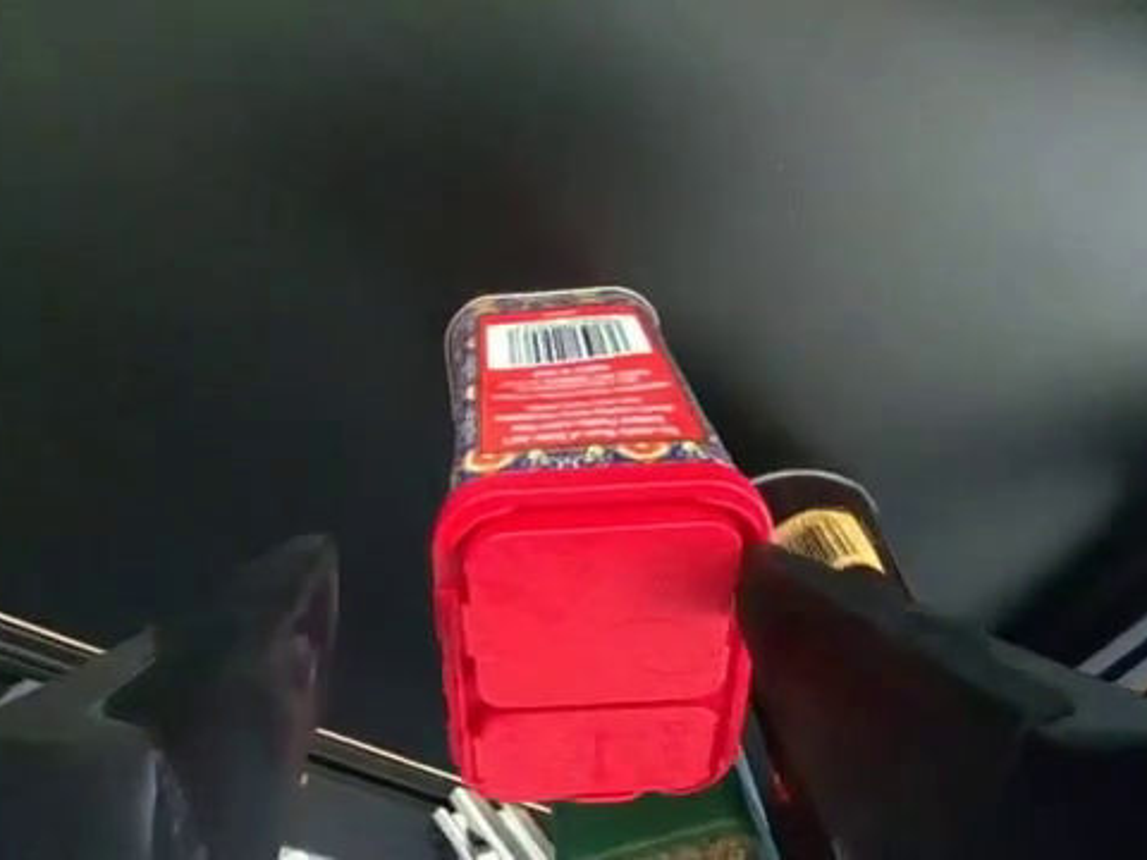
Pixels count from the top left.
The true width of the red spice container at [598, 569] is 4.2 cm.
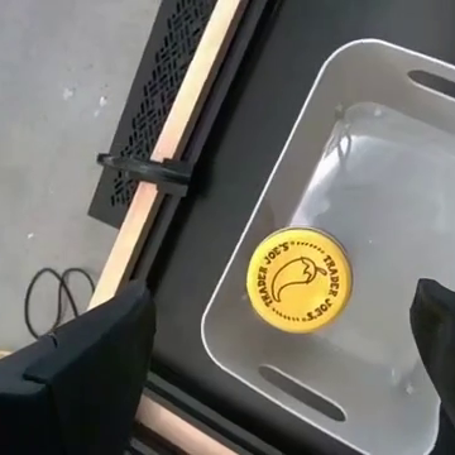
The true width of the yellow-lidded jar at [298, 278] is 4.6 cm.
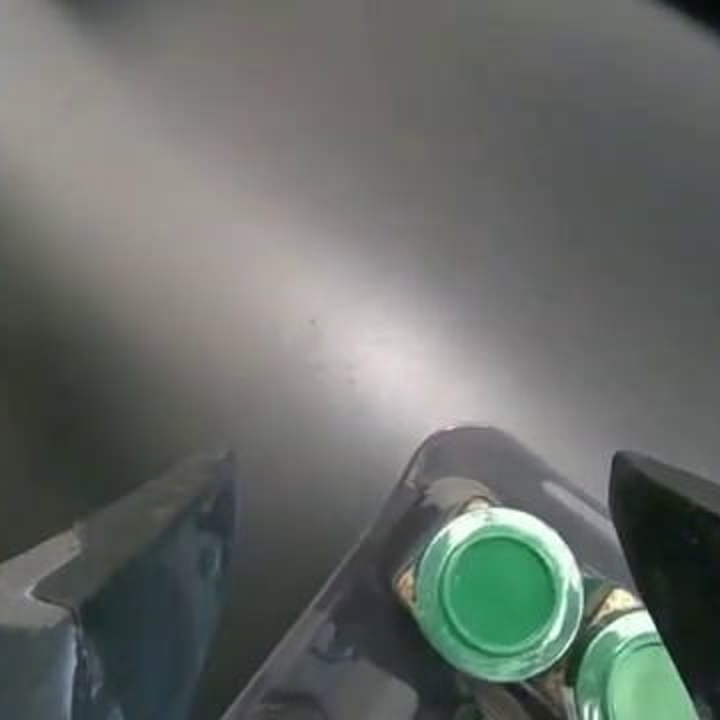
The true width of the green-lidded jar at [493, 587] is 4.4 cm.
